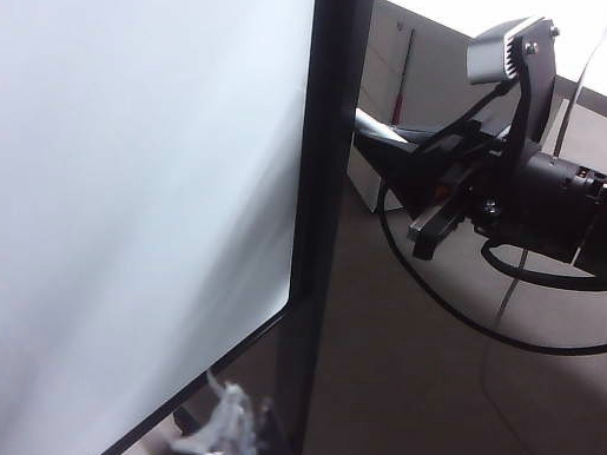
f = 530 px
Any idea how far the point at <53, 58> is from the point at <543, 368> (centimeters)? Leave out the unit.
129.0
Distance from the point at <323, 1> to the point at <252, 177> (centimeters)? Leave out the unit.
11.5
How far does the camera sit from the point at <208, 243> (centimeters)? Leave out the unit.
34.6
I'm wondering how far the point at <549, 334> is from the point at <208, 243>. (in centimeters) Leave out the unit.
120.3
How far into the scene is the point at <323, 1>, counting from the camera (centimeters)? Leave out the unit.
30.4
